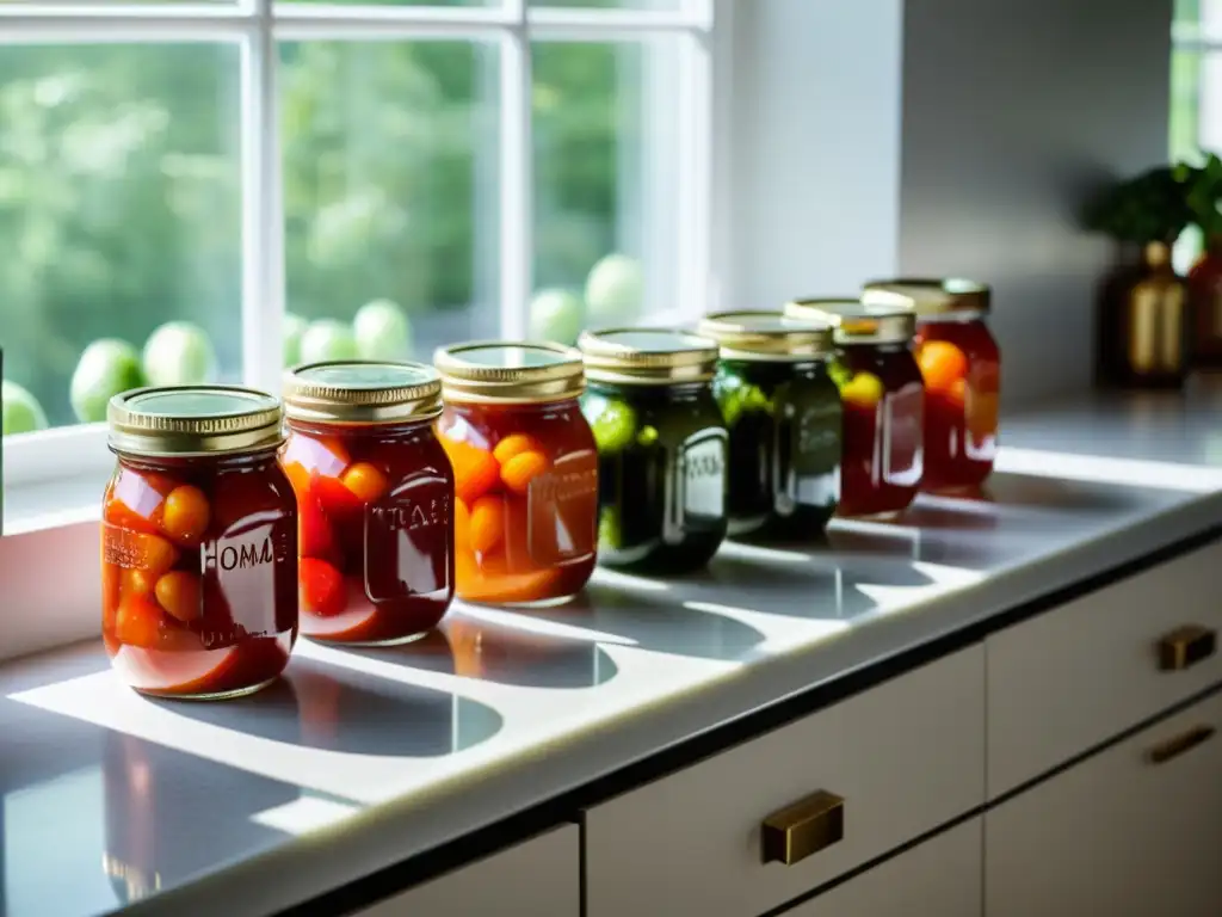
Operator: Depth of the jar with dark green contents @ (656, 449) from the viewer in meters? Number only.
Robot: 1.4
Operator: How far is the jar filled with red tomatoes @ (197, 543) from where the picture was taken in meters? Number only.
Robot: 1.2
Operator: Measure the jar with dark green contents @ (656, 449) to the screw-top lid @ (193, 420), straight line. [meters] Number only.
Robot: 0.3
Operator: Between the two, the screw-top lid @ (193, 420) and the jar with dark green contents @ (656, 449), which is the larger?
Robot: jar with dark green contents
